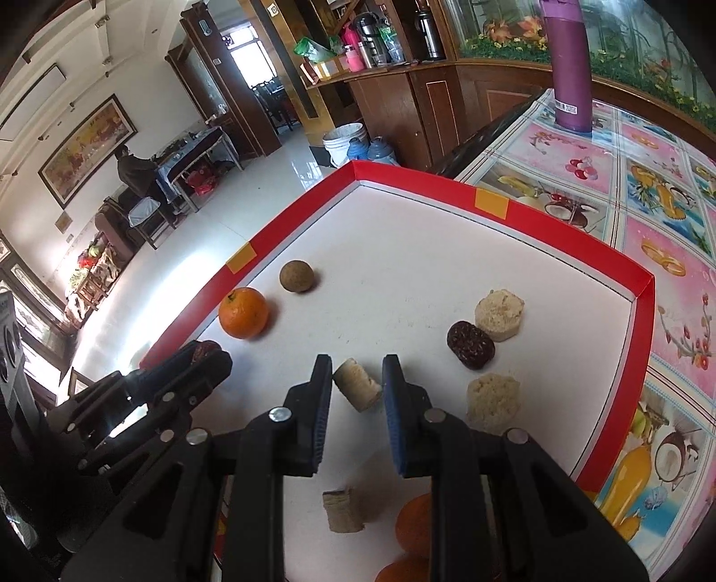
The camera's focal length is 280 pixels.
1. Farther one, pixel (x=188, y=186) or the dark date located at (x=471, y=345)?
pixel (x=188, y=186)
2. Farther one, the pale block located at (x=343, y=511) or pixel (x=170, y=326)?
pixel (x=170, y=326)
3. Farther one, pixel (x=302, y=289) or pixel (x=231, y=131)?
pixel (x=231, y=131)
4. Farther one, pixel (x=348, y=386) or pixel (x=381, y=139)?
pixel (x=381, y=139)
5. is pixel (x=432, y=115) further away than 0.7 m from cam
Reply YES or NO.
YES
